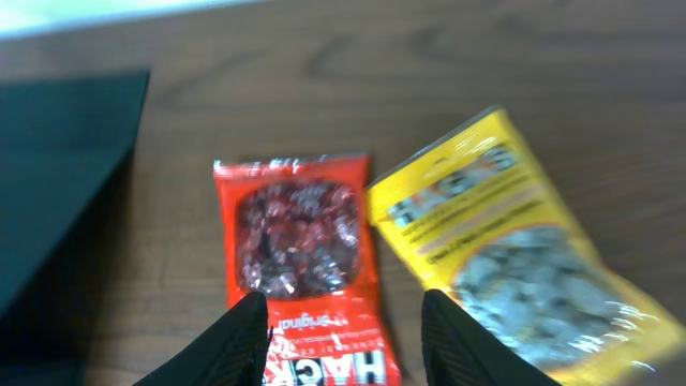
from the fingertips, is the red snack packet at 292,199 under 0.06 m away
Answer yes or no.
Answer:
no
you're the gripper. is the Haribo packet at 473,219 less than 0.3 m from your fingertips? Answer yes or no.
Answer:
yes
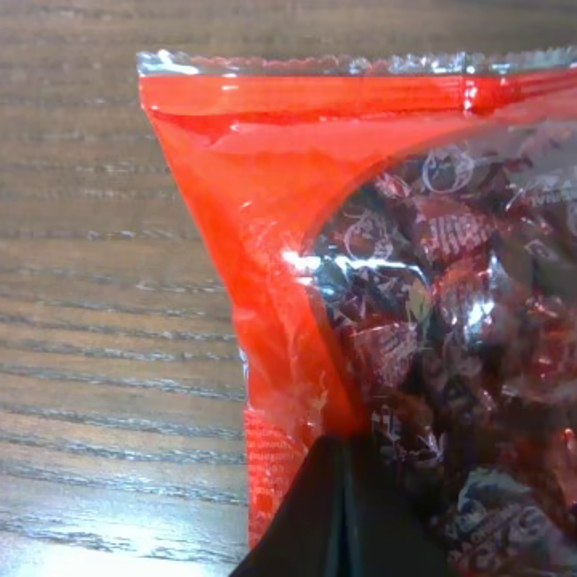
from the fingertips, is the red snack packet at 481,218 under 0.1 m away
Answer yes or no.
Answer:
yes
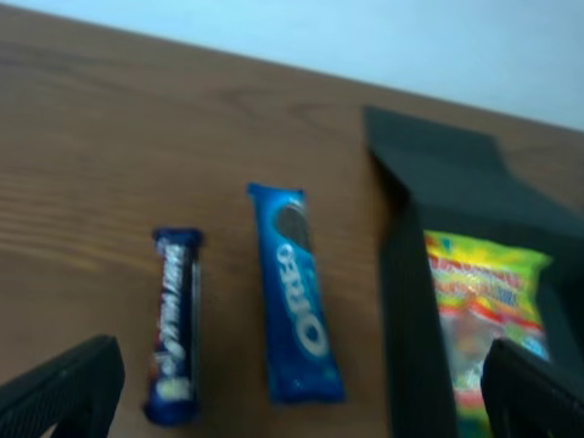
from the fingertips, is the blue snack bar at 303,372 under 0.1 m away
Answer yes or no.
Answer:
no
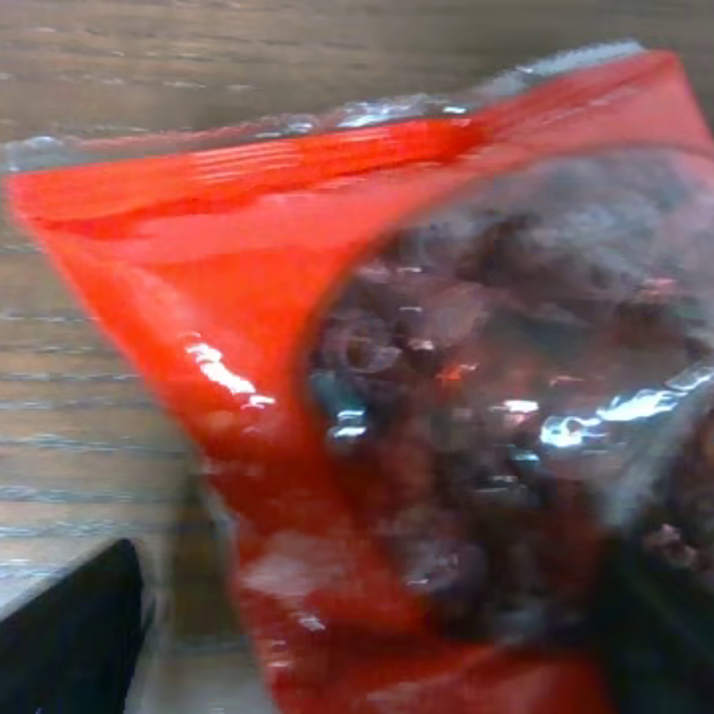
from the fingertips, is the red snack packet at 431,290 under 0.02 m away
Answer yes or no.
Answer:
no
